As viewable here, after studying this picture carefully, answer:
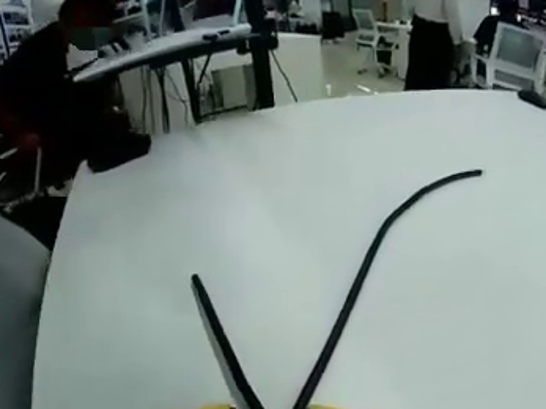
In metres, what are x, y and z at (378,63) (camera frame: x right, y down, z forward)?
(1.396, -1.959, 4.068)

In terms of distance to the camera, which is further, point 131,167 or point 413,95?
point 413,95

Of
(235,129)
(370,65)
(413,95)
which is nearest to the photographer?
(235,129)

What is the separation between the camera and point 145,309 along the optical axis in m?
0.219

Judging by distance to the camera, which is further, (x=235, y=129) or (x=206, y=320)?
(x=235, y=129)

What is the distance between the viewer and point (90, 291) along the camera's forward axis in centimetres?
23.7

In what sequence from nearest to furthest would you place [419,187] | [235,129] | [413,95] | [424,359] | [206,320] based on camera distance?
[424,359] < [206,320] < [419,187] < [235,129] < [413,95]

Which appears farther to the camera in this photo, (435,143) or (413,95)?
(413,95)

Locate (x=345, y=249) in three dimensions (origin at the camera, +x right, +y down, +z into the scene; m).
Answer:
(0.057, 0.034, 0.254)

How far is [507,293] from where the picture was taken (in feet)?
0.647

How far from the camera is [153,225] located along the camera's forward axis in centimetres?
30.6

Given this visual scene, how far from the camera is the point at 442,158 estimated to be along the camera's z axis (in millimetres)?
379

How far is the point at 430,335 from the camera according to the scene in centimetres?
17.9

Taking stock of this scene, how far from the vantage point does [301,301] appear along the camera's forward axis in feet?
0.703

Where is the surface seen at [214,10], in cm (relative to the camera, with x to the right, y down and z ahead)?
(-10.2, -35.7, 52.0)

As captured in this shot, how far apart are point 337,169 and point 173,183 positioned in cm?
18.7

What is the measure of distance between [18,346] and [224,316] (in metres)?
0.180

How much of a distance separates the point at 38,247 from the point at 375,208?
33.9cm

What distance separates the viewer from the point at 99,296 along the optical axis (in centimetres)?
23.2

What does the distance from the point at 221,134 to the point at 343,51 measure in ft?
17.172

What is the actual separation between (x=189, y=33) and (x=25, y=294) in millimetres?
517

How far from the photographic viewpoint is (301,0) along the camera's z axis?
16.021ft

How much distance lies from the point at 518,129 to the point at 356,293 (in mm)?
535
